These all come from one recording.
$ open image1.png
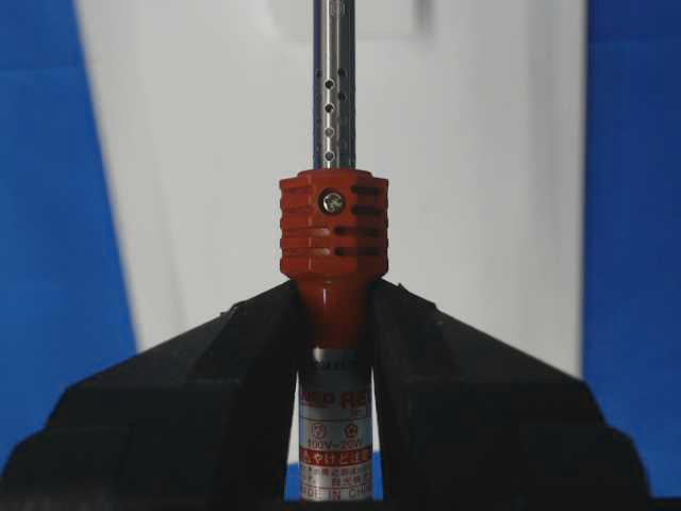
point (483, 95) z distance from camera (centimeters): 32.5
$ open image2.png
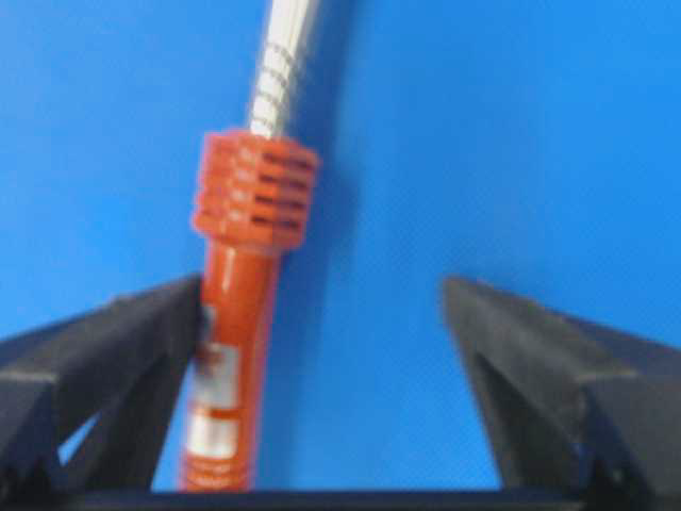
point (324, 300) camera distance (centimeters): 15.9
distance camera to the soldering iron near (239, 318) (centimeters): 15.8
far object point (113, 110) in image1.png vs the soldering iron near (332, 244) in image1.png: point (113, 110) in image1.png
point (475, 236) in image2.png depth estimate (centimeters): 15.8
